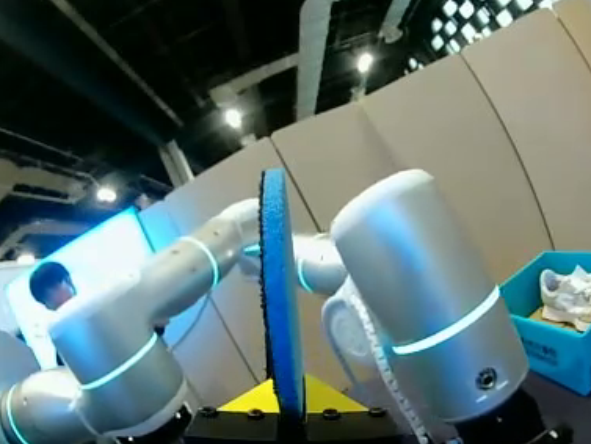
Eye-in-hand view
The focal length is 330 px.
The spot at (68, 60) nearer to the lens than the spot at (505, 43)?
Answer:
no
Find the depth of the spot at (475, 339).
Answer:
0.19 m
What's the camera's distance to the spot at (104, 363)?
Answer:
0.29 m
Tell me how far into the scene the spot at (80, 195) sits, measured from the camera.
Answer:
5.20 m
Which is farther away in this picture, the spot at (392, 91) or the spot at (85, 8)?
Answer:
the spot at (85, 8)
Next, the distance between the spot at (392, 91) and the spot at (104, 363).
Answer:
2.16 m
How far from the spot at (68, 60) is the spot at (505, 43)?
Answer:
4.53 m
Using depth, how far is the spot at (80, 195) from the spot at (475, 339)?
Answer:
6.52 m
